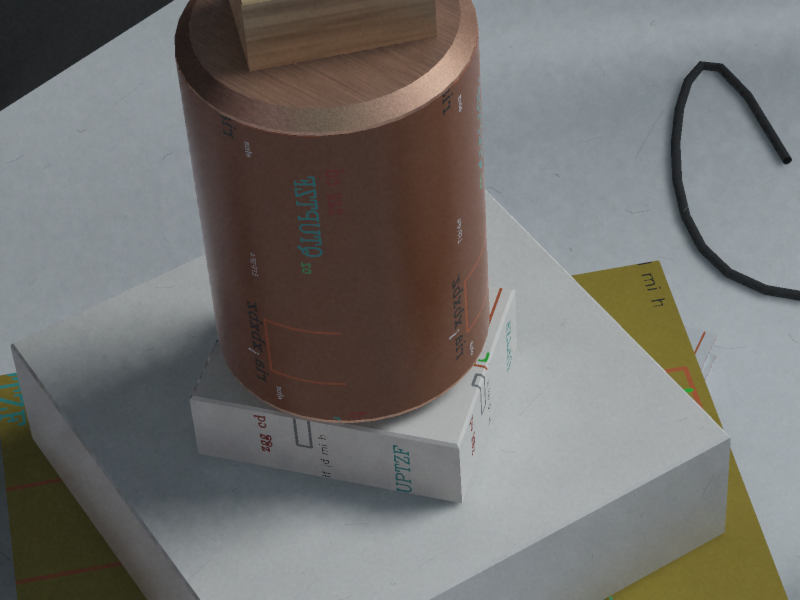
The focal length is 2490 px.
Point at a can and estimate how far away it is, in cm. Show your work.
Position in the image: (341, 214)
Edges: (199, 214), (484, 203)
Apparent size = sqrt((484 - 199)^2 + (214 - 203)^2) = 285 px
Real size: about 7.2 cm
Distance from the camera = focal length * real size / apparent size = 2490 * 7.2 / 285 = 62.9 cm
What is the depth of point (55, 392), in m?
0.703
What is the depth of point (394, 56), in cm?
59.0
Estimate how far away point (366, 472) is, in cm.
66.8
